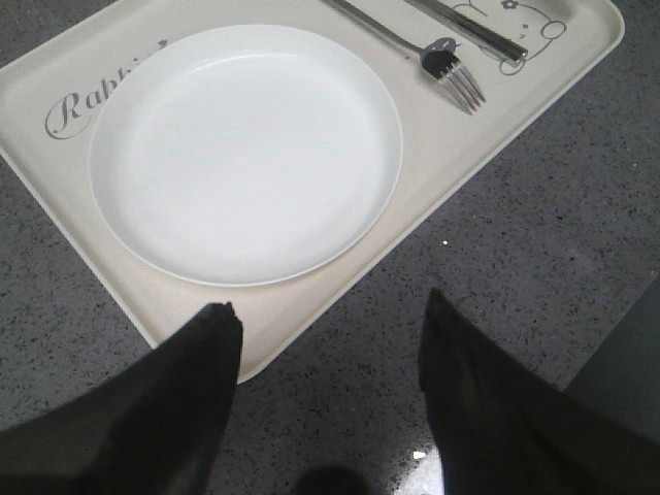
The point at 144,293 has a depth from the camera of 28 centimetres.
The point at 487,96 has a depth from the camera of 34 centimetres.
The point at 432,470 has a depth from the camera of 24 centimetres.
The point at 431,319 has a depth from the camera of 11 centimetres.
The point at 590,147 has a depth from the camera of 32 centimetres.
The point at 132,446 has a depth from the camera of 7 centimetres.
